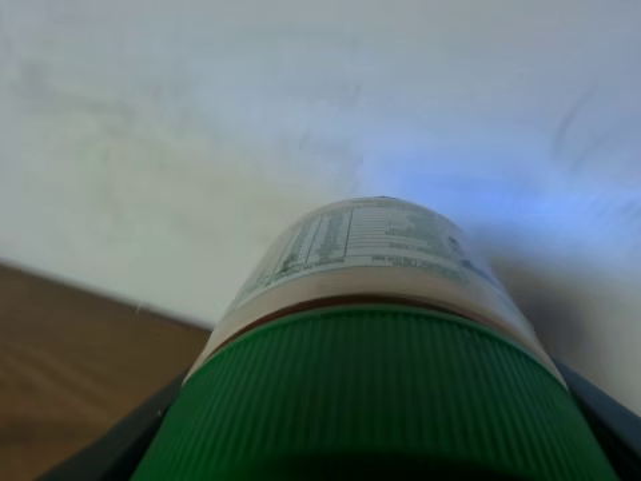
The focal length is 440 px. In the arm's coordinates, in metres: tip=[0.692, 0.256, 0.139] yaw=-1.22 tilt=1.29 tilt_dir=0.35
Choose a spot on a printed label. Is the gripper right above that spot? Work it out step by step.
Printed label: pixel (363, 247)
Where the gripper would land: (358, 397)
Gap right in the image ≈ 0.000 m
Gap up in the image ≈ 0.015 m
Image right, in the arm's axes = (cos(yaw), sin(yaw)) = (cos(-1.22), sin(-1.22)) = (0.344, -0.939)
Image up, in the arm's axes = (-sin(yaw), cos(yaw)) = (0.939, 0.344)
Move = gap right × image right + gap up × image up = 0.000 × (0.344, -0.939) + 0.015 × (0.939, 0.344) = (0.014, 0.005) m
Target = tip + move = (0.692, 0.256) + (0.014, 0.005) = (0.706, 0.261) m
Length of the move = √(0.014² + 0.005²) = 0.015 m
Lined up (within 0.02 m)? 0.015 < 0.02, so yes
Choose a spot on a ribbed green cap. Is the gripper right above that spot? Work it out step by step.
Ribbed green cap: pixel (370, 388)
Where the gripper would land: (358, 397)
Gap right in the image ≈ 0.001 m
Gap up in the image ≈ -0.020 m (measured parallel to the ground, though from here the point appears above the landing spot)
Image right, in the arm's axes = (cos(yaw), sin(yaw)) = (cos(-1.22), sin(-1.22)) = (0.344, -0.939)
Image up, in the arm's axes = (-sin(yaw), cos(yaw)) = (0.939, 0.344)
Move = gap right × image right + gap up × image up = 0.001 × (0.344, -0.939) + (-0.020) × (0.939, 0.344) = (-0.018, -0.008) m
Target = tip + move = (0.692, 0.256) + (-0.018, -0.008) = (0.674, 0.248) m
Length of the move = √((-0.018)² + (-0.008)²) = 0.01970 m
Lined up (within 0.02 m)? 0.01970 < 0.02, so yes
